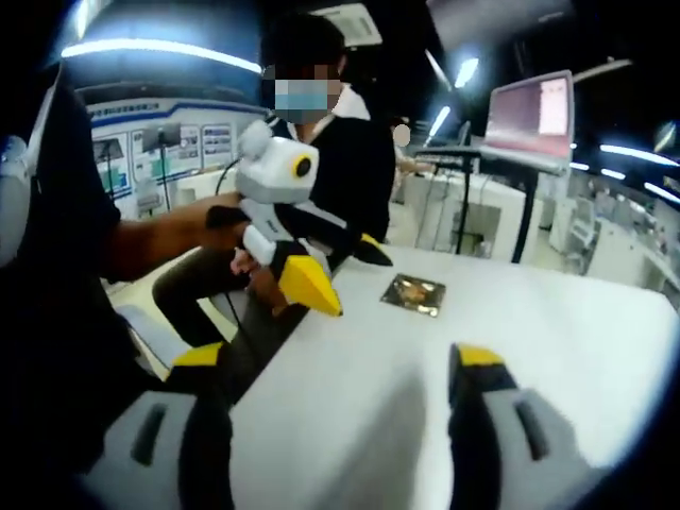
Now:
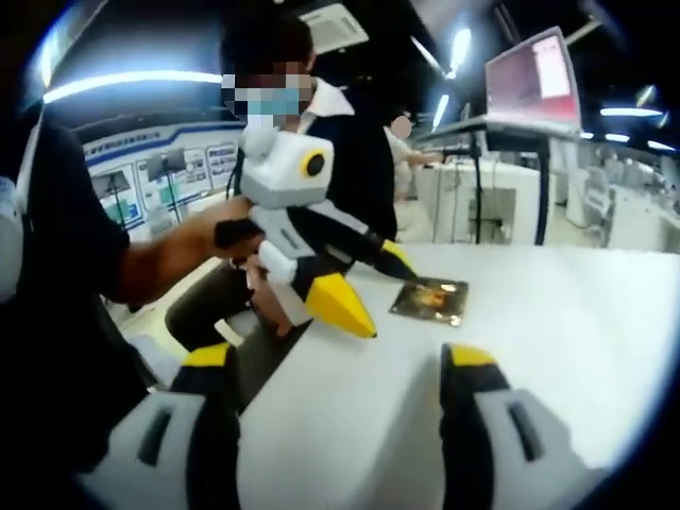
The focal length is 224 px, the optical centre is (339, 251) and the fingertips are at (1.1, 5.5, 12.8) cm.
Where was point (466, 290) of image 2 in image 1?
[444, 291]
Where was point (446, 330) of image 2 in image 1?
[426, 321]
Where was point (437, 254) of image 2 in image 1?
[418, 257]
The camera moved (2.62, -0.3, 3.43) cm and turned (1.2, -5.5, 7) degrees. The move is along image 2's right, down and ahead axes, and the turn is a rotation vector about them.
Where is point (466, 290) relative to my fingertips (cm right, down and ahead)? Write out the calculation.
In image 1: (444, 291)
Lens distortion: too large to triangulate
Depth ≈ 18.7 cm
Right of the camera ≈ 12.2 cm
Down from the camera ≈ 3.8 cm
From the fingertips = (right, down, depth) - fingertips = (12.2, 3.8, 18.7) - (1.1, 5.5, 12.8) = (11.1, -1.7, 5.9) cm
Between the fingers? no
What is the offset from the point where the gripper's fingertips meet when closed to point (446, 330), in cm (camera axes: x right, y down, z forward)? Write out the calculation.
In image 1: (426, 321)
Lens distortion: too large to triangulate
Depth ≈ 14.9 cm
Right of the camera ≈ 8.2 cm
Down from the camera ≈ 6.1 cm
From the fingertips = (right, down, depth) - fingertips = (8.2, 6.1, 14.9) - (1.1, 5.5, 12.8) = (7.1, 0.6, 2.1) cm
Between the fingers? no
